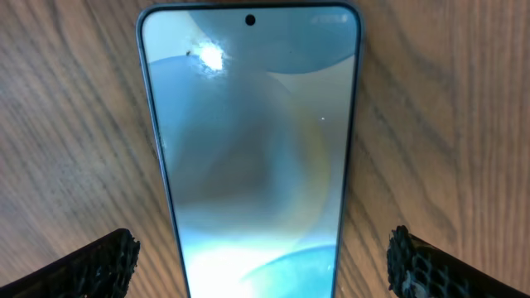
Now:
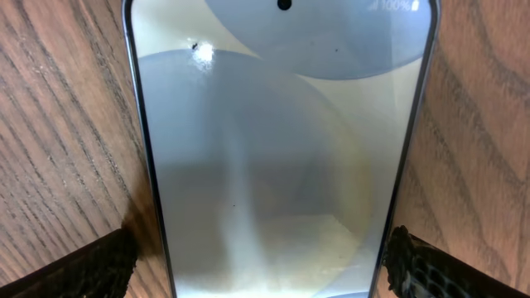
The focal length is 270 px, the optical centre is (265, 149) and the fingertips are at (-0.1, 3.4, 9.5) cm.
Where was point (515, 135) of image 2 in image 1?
[440, 112]
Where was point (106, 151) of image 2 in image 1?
[122, 137]
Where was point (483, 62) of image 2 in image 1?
[405, 56]
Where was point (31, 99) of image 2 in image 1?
[66, 99]
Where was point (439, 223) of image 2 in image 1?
[389, 187]
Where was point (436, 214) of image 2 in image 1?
[386, 179]
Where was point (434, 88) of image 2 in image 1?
[370, 78]
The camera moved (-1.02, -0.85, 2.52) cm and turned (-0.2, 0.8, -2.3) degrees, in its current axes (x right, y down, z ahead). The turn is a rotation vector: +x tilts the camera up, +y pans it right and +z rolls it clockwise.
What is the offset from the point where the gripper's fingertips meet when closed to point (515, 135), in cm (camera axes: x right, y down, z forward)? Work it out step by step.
Match in image 1: (440, 112)
Lens distortion: small
Without the rotation = (440, 112) rotated by (0.2, -0.8, 2.3) degrees = (436, 118)
Parallax in x = 436 - 515 = -79 px
Pixels from centre = 436 - 265 = 171 px
Depth = (focal length * move right - pixels from centre * move ahead) / parallax = (270 * (-1.02) - 171 * 2.52) / (-79) = (-275.4 - 430.92) / (-79) = -706.32 / (-79) = 8.9 cm
Right of the camera = (x - centre x) * depth / focal length = (515 - 265) * 8.9 / 270 = 8.2 cm
Down from the camera = (y - centre y) * depth / focal length = (135 - 149) * 8.9 / 270 = -0.5 cm
Offset = (right, down, depth) - fingertips = (8.2, -0.5, 8.9) - (-0.1, 3.4, 9.5) = (8.3, -3.9, -0.6) cm
Is that point where the fingertips would close? no
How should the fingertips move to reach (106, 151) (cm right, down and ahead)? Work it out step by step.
Match in image 1: (122, 137)
Lens distortion: small
Without the rotation = (122, 137) rotated by (0.2, -0.8, 2.3) degrees = (118, 130)
Parallax in y = 130 - 151 = -21 px
Pixels from centre = 130 - 149 = -19 px
Depth = (focal length * move down - pixels from centre * move ahead) / parallax = (270 * (-0.85) - (-19) * 2.52) / (-21) = (-229.5 - (-47.88)) / (-21) = -181.62 / (-21) = 8.6 cm
Right of the camera = (x - centre x) * depth / focal length = (106 - 265) * 8.6 / 270 = -5.1 cm
Down from the camera = (y - centre y) * depth / focal length = (151 - 149) * 8.6 / 270 = 0.1 cm
Offset = (right, down, depth) - fingertips = (-5.1, 0.1, 8.6) - (-0.1, 3.4, 9.5) = (-5.0, -3.3, -0.9) cm
Is that point where the fingertips would close? no
